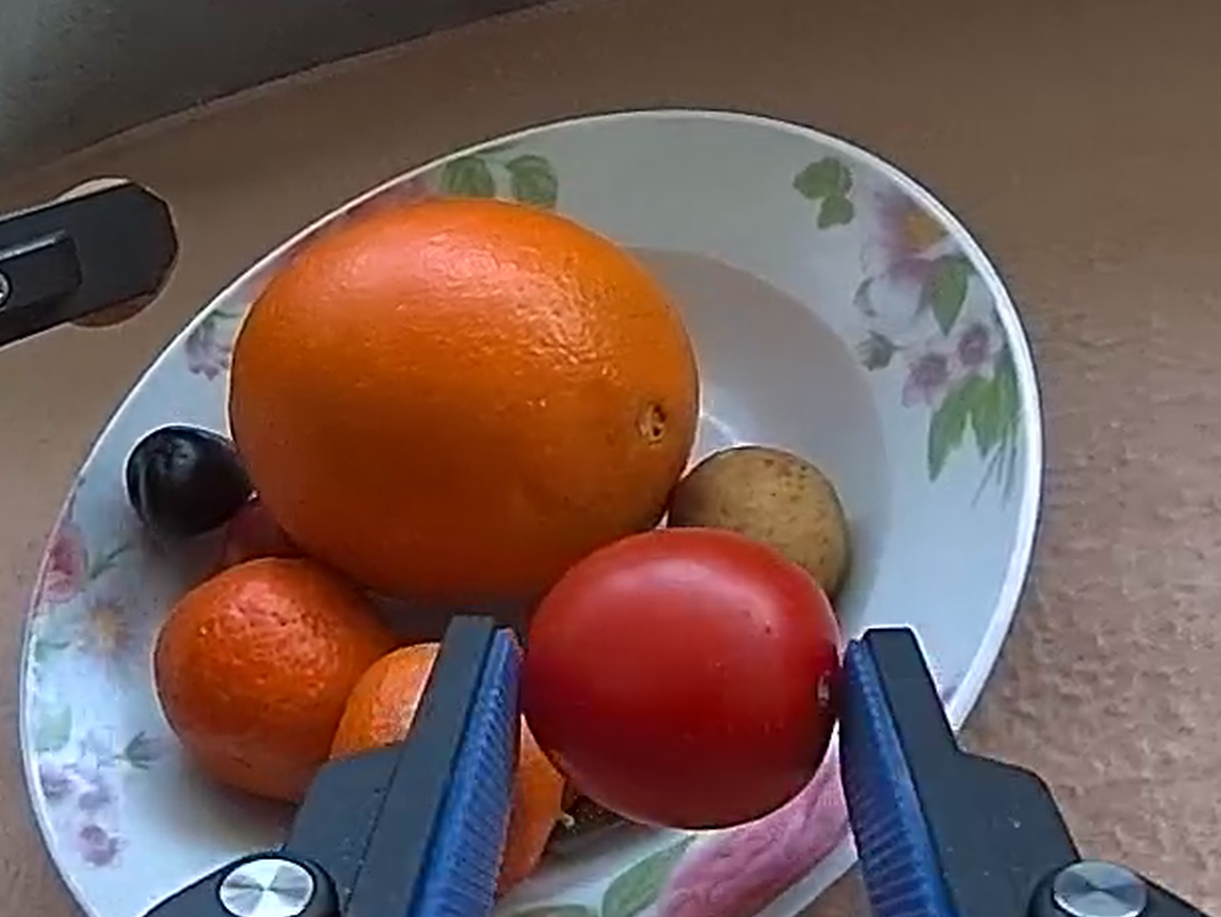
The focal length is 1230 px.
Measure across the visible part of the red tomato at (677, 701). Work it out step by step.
Real size ≈ 3.0 cm
Opposite edges: (666, 823), (694, 530)
Size in pixels = sqrt((694 - 666)^2 + (823 - 530)^2) = 294 px
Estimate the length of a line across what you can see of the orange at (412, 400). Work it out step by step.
Real size ≈ 7.2 cm
Opposite edges: (231, 400), (697, 400)
Size in pixels = 697 - 231 = 466 px
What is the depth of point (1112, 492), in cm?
18.3
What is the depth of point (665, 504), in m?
0.18
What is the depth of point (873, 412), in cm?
18.9
